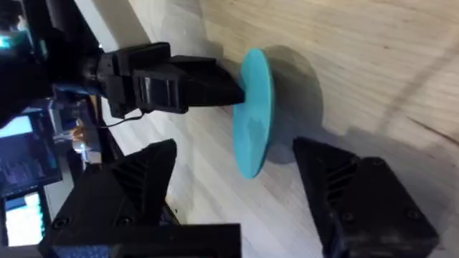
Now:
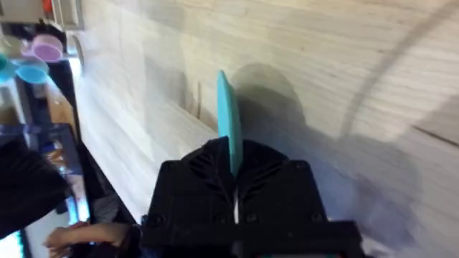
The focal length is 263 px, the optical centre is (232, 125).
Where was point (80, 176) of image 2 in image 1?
[98, 153]
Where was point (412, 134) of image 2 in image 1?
[408, 125]
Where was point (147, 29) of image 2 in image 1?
[172, 15]
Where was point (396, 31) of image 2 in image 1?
[402, 30]
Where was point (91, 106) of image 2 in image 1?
hidden
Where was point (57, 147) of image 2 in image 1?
[78, 124]
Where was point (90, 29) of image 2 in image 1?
hidden
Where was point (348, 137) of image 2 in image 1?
[350, 126]
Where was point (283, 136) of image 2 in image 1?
[292, 122]
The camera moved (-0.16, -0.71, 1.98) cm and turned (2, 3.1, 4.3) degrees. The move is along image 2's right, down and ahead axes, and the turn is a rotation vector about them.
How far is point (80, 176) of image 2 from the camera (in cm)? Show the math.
In image 1: (98, 153)
Lens distortion: small
Without the rotation = (98, 153) rotated by (-2, -3.1, -4.3) degrees = (82, 174)
Shift in x = 82 − 80 = 2 px, too small to triangulate
Depth ≈ 142.3 cm
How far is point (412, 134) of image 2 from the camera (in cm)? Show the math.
In image 1: (408, 125)
Lens distortion: small
Without the rotation = (408, 125) rotated by (-2, -3.1, -4.3) degrees = (388, 122)
Shift in x = 388 − 412 = -24 px
Pixels from centre = 388 − 232 = 156 px
Depth = (focal length × move right − pixels from centre × move ahead) ÷ shift = (263 × (-0.16) − 156 × 1.98) ÷ (-24) = (-42.08 − 308.88) ÷ (-24) = -350.96 ÷ (-24) = 14.6 cm
